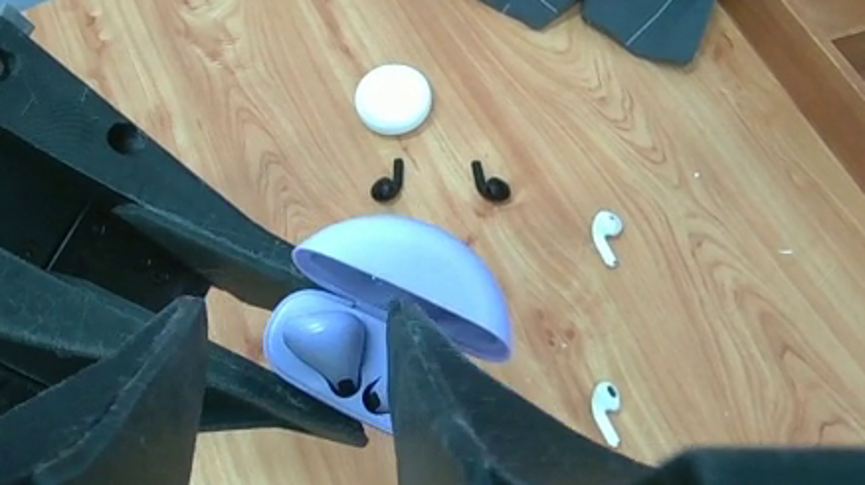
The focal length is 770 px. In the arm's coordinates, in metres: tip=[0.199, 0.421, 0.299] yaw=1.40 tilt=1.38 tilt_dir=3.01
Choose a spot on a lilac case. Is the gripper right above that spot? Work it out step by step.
Lilac case: at (371, 262)
Where the gripper would land: (302, 333)
Error right in the image ≈ 0.016 m
Error up in the image ≈ 0.010 m
Image right, in the arm's axes = (cos(yaw), sin(yaw)) = (cos(1.40), sin(1.40)) = (0.170, 0.985)
Image up, in the arm's axes = (-sin(yaw), cos(yaw)) = (-0.985, 0.170)
Move = error right · image right + error up · image up = 0.016 · (0.170, 0.985) + 0.010 · (-0.985, 0.170) = (-0.007, 0.017) m
Target = tip + move = (0.199, 0.421) + (-0.007, 0.017) = (0.192, 0.438) m
Distance to move = √((-0.007)² + 0.017²) = 0.018 m
Lined up (within 0.02 m)? 0.018 < 0.02, so yes
